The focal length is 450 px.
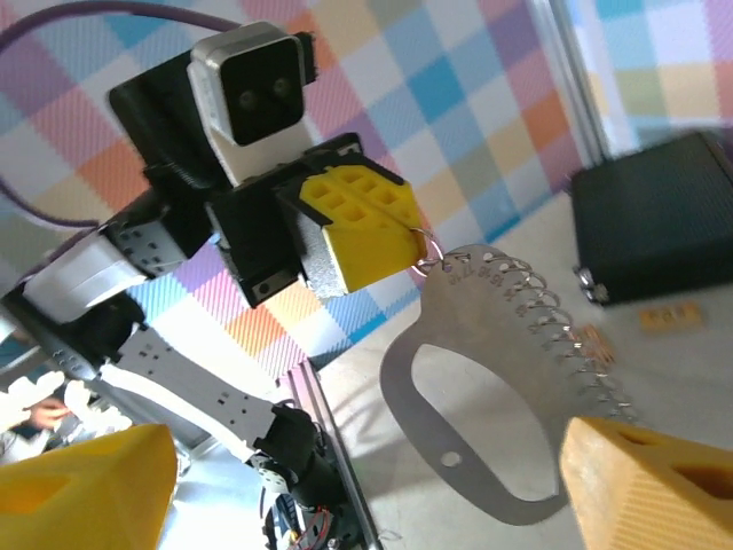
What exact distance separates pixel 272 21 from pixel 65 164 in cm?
38.1

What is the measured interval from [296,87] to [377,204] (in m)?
0.07

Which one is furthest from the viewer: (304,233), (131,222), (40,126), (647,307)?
(40,126)

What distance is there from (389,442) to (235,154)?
514mm

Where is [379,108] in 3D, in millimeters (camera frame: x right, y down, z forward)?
(32, -290, 774)

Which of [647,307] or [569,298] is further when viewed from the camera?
[569,298]

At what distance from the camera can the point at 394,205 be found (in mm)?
197

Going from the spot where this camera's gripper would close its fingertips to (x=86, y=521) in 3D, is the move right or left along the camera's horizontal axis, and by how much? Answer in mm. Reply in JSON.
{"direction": "left", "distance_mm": 41}

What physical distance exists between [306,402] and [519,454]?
0.40 metres

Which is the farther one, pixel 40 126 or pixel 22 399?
pixel 22 399

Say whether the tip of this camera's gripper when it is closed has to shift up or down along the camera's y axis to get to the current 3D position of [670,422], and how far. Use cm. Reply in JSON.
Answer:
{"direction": "down", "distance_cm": 11.4}

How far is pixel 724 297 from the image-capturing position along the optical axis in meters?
0.53

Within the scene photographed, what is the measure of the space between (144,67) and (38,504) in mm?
738

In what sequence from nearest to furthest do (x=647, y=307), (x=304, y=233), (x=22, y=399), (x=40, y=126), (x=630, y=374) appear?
(x=304, y=233) → (x=630, y=374) → (x=647, y=307) → (x=40, y=126) → (x=22, y=399)

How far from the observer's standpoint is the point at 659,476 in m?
0.07

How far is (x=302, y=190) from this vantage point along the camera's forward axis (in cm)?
20.6

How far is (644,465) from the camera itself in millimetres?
69

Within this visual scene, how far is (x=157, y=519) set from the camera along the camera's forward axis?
3.35 inches

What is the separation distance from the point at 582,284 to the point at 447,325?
1.580 feet

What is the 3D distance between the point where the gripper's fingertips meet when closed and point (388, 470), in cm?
55.1

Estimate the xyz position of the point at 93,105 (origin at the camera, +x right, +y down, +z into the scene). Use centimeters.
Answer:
(-39.7, -25.3, 66.1)

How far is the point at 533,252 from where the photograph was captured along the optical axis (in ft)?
2.57

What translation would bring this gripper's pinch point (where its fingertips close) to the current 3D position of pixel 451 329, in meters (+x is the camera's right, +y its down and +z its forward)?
(0.037, -0.013, 0.099)

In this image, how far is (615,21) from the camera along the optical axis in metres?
0.72

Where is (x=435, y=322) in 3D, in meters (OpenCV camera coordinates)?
(0.032, 0.019, 0.191)

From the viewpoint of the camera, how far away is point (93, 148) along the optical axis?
680mm

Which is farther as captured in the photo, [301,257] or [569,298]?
[569,298]
